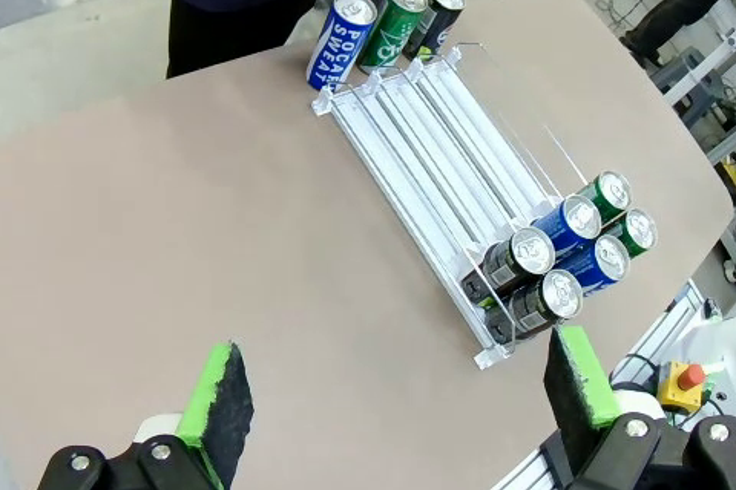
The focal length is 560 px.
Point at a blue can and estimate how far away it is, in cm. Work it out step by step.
Location: (350, 19)
Endpoints: (321, 34), (360, 50)
Size in pixels = √((360 - 321)² + (50 - 34)²) = 42 px
True size ≈ 4.9 cm
Depth = focal length × true size / size in pixels = 560 × 4.9 / 42 = 65.3 cm
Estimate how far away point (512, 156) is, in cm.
75.2
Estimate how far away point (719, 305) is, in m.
2.01
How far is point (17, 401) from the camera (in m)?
0.43
